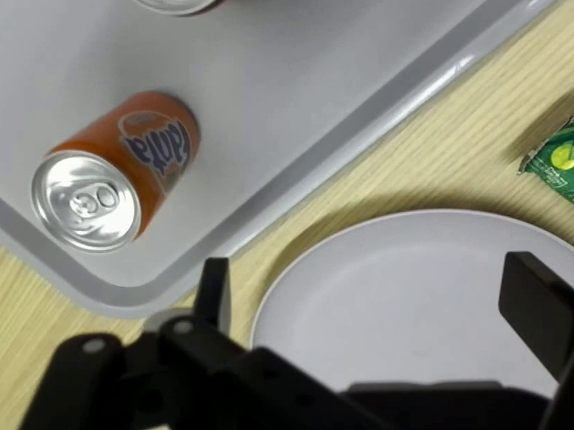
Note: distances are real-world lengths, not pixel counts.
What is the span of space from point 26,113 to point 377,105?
22.7 cm

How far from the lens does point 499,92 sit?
11.58 inches

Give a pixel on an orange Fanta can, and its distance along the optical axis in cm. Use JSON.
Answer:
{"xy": [128, 157], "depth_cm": 23.2}

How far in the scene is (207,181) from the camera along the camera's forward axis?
33.7 centimetres

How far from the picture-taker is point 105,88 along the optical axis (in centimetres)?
31.4

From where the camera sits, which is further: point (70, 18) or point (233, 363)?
point (70, 18)

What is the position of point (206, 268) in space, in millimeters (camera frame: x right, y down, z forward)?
(-24, 16, 147)

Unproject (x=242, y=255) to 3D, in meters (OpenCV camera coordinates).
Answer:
(-0.032, 0.030, 0.365)

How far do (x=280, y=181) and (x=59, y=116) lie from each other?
150 mm

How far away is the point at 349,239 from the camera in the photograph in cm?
33.8

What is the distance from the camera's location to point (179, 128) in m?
0.290

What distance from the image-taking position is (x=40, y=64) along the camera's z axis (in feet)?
1.021

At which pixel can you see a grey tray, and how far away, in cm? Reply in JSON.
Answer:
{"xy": [294, 72], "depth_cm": 29.8}

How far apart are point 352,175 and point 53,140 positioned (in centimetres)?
20.1

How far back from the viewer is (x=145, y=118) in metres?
0.268

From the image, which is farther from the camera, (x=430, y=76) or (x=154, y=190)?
(x=430, y=76)

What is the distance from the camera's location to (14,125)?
1.091 ft

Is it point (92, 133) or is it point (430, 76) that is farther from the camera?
point (430, 76)

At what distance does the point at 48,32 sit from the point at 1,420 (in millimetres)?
386

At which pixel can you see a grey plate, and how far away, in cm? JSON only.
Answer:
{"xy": [418, 306], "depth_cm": 36.5}
